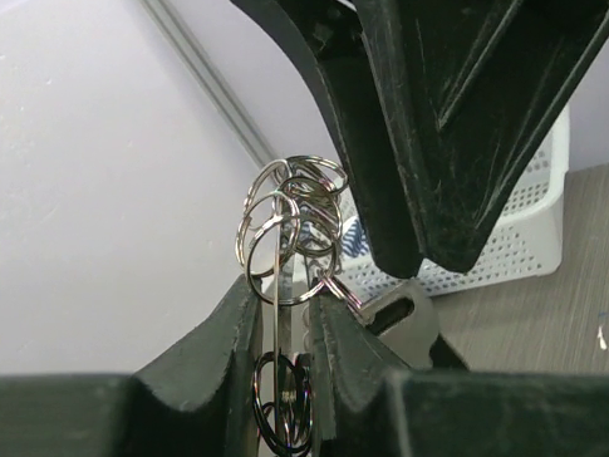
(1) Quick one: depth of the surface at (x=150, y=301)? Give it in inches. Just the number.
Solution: 31.9
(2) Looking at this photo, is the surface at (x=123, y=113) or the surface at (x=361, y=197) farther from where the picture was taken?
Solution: surface at (x=123, y=113)
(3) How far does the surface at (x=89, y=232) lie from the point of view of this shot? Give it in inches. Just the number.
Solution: 30.0
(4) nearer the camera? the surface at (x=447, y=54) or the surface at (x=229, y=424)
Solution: surface at (x=229, y=424)
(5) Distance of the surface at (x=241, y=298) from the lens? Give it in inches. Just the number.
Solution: 4.9
